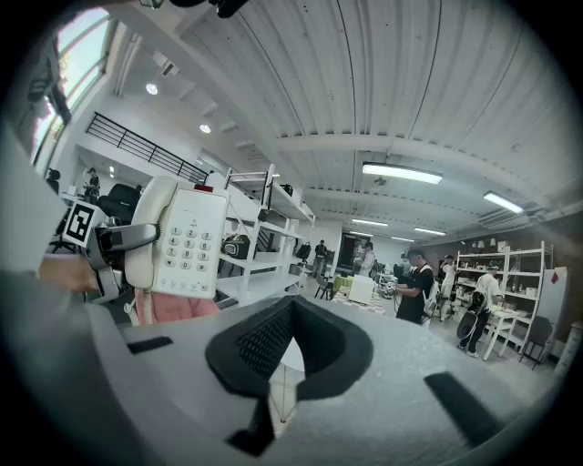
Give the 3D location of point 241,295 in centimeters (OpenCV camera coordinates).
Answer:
(-47.1, 59.9, 114.6)

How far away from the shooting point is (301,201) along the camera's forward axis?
11.319ft

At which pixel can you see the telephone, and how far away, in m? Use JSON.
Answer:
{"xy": [178, 238], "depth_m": 0.199}

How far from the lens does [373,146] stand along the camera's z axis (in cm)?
147.8

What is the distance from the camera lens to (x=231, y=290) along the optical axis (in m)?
1.337

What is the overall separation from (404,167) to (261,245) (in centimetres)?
606.9

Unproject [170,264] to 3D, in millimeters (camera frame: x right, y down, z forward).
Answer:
(-207, 58, 184)

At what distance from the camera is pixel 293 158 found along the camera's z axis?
102.46 inches

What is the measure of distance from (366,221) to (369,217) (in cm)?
87.1

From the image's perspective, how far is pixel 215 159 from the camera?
6295 millimetres

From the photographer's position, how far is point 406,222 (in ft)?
14.510

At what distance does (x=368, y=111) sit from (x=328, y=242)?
5.546m

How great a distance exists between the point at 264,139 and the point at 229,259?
1.749 m

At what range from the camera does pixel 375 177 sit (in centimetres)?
248.9

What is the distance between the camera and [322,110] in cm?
136.9

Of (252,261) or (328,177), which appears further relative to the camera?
(328,177)

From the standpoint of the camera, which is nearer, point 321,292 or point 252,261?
point 252,261

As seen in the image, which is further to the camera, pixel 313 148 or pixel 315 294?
pixel 315 294
